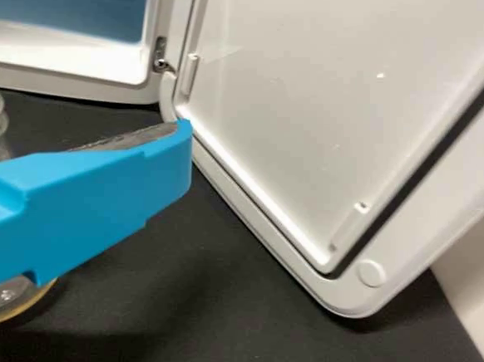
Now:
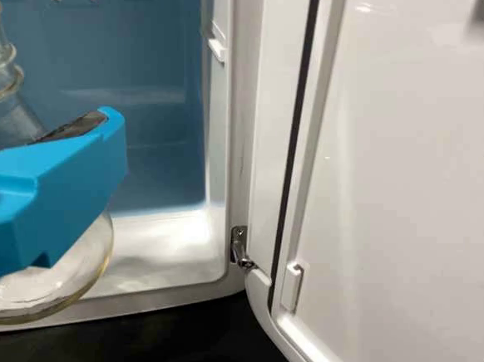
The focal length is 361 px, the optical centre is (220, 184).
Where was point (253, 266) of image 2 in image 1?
[166, 67]
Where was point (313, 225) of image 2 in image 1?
[209, 18]
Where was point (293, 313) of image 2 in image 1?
[187, 100]
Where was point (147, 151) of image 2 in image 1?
[99, 1]
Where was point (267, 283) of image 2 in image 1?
[174, 77]
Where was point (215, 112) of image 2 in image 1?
out of view
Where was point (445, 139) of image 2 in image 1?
out of view
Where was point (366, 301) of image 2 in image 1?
[229, 67]
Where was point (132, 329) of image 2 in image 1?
[67, 104]
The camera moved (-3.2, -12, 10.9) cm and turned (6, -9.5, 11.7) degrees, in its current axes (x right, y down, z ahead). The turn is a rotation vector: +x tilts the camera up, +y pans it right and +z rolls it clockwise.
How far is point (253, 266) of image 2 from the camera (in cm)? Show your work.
In image 1: (166, 67)
Lens distortion: small
With the camera's turn undone = (166, 67) rotated by (-6, 9.5, -11.7) degrees = (209, 116)
Parallax in y = 116 - 266 = -150 px
Pixels from centre = 116 - 184 = -68 px
Depth = (focal length * move down - pixels from centre * move ahead) / parallax = (361 * (-12) - (-68) * 10.9) / (-150) = (-4332 - (-741.2)) / (-150) = -3590.8 / (-150) = 23.9 cm
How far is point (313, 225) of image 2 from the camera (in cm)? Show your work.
In image 1: (209, 18)
Lens distortion: small
With the camera's turn undone = (209, 18) rotated by (-6, 9.5, -11.7) degrees = (239, 61)
Parallax in y = 61 - 225 = -164 px
Pixels from centre = 61 - 184 = -123 px
Depth = (focal length * move down - pixels from centre * move ahead) / parallax = (361 * (-12) - (-123) * 10.9) / (-164) = (-4332 - (-1340.7)) / (-164) = -2991.3 / (-164) = 18.2 cm
